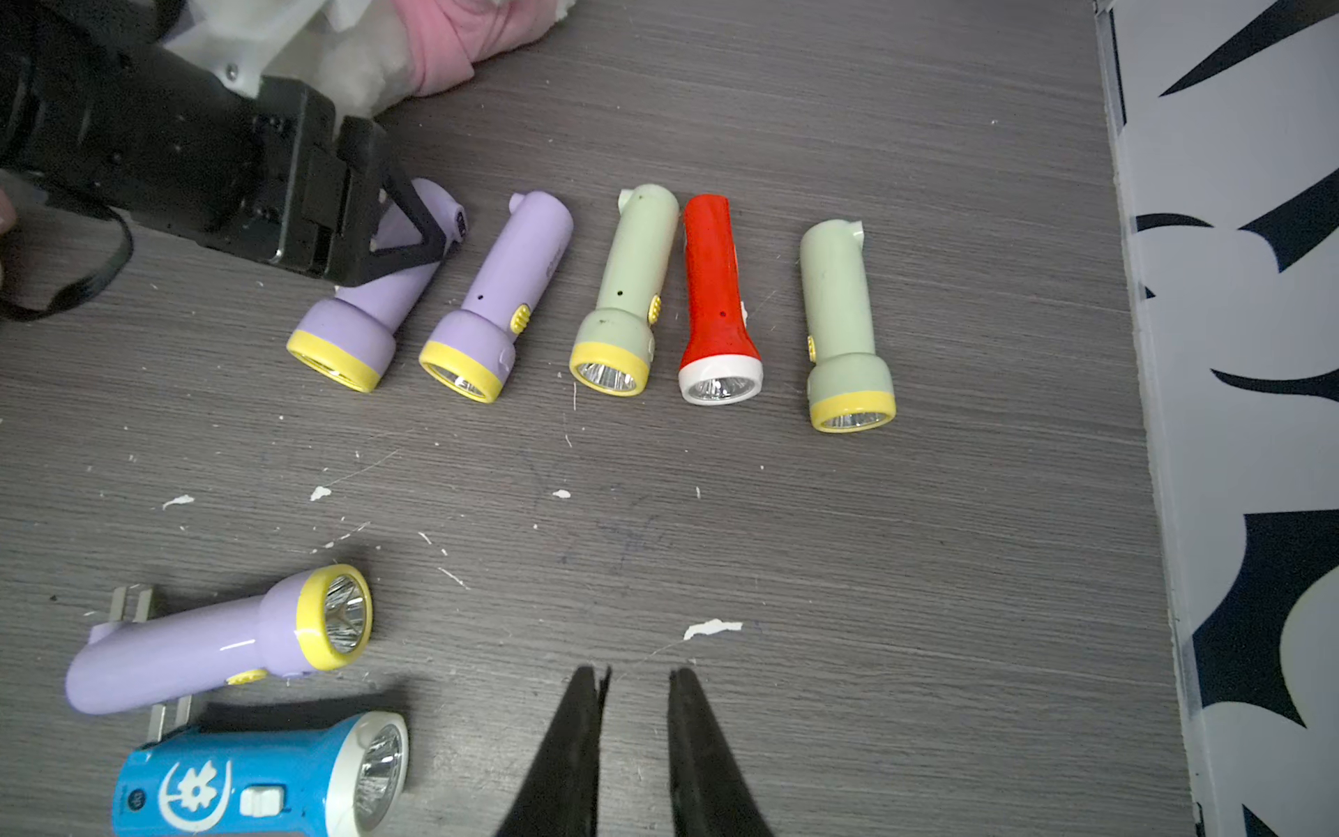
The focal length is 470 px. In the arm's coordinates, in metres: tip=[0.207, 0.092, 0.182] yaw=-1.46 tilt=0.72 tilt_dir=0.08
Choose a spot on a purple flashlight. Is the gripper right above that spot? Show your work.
Purple flashlight: at (467, 356)
Spot straight below the gripper: (639, 603)
Offset right in the picture ≈ -0.092 m
Offset up in the picture ≈ 0.117 m
Picture right, in the arm's axes = (cos(yaw), sin(yaw)) = (cos(-1.46), sin(-1.46)) = (0.111, -0.994)
Picture up, in the arm's axes = (-sin(yaw), cos(yaw)) = (0.994, 0.111)
Move = offset right · picture right + offset up · picture up = -0.092 · (0.111, -0.994) + 0.117 · (0.994, 0.111) = (0.106, 0.104) m
Target = tip + move = (0.207, 0.092) + (0.106, 0.104) = (0.313, 0.196) m
Length of the move = √(0.106² + 0.104²) = 0.148 m
Lined up (within 0.02 m)? 0.148 ≥ 0.02, so no
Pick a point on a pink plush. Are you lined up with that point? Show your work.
Pink plush: at (462, 33)
Spot straight below the gripper: (639, 603)
Offset right in the picture ≈ -0.107 m
Offset up in the picture ≈ 0.297 m
Picture right, in the arm's axes = (cos(yaw), sin(yaw)) = (cos(-1.46), sin(-1.46)) = (0.111, -0.994)
Picture up, in the arm's axes = (-sin(yaw), cos(yaw)) = (0.994, 0.111)
Move = offset right · picture right + offset up · picture up = -0.107 · (0.111, -0.994) + 0.297 · (0.994, 0.111) = (0.283, 0.139) m
Target = tip + move = (0.207, 0.092) + (0.283, 0.139) = (0.490, 0.231) m
Length of the move = √(0.283² + 0.139²) = 0.315 m
Lined up (within 0.02 m)? 0.315 ≥ 0.02, so no
